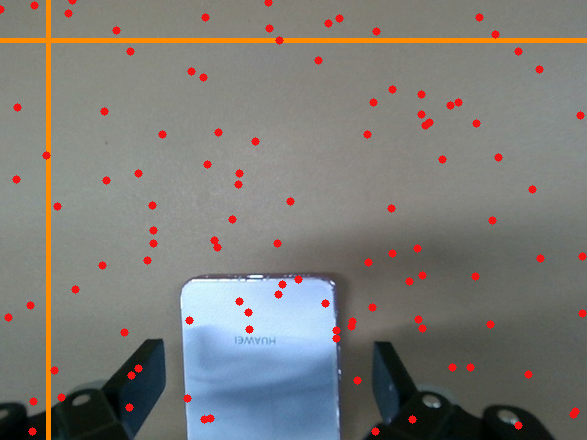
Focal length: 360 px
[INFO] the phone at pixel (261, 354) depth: 16.7 cm.
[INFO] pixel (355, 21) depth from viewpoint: 18.1 cm.
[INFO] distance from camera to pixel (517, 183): 17.2 cm.
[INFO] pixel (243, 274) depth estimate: 18.2 cm.
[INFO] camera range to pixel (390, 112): 17.8 cm.
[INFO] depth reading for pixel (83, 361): 19.2 cm.
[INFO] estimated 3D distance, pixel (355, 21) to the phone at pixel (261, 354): 17.2 cm.
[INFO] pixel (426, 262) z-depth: 17.5 cm.
